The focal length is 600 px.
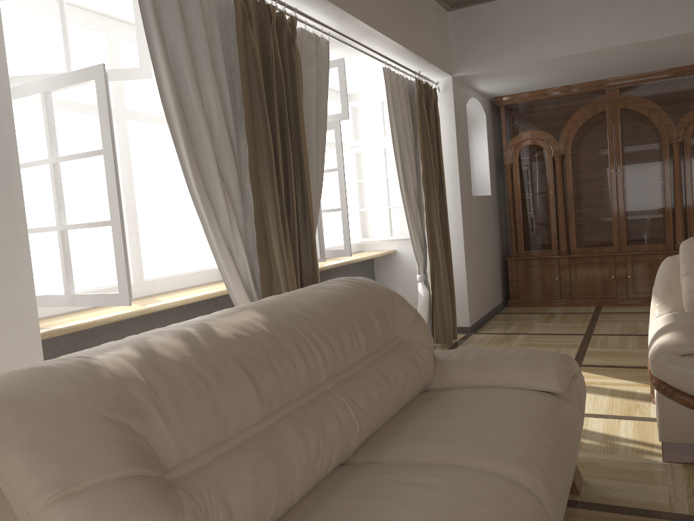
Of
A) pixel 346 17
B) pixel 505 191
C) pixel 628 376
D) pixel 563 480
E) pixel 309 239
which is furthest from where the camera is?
pixel 505 191

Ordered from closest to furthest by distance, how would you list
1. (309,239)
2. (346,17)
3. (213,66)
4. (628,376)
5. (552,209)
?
(213,66) < (309,239) < (346,17) < (628,376) < (552,209)

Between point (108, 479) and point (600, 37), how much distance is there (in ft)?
16.1

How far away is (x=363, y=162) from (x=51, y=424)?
4.90 m

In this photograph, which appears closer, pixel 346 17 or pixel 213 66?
pixel 213 66

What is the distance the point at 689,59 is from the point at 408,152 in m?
2.91

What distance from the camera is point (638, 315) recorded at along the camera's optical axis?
5.61 meters

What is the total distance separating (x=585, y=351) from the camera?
4.50 meters

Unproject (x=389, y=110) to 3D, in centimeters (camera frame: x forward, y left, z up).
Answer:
(442, -31, 110)

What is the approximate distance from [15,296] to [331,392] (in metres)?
1.21

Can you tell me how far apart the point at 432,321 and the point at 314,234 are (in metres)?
2.17

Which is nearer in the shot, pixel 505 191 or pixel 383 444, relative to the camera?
pixel 383 444

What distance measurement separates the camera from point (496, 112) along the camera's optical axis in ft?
22.6

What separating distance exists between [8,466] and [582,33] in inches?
197

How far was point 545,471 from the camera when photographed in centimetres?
162

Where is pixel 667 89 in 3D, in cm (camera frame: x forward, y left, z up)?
(584, -311, 166)

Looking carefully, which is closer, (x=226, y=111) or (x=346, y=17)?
(x=226, y=111)

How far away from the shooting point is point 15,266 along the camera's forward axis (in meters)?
2.12

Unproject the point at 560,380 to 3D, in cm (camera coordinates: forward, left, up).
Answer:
(218, -77, -44)

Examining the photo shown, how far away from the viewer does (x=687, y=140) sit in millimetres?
5803

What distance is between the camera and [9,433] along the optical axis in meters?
1.04

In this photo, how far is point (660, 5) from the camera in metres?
4.55

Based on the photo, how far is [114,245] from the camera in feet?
7.56
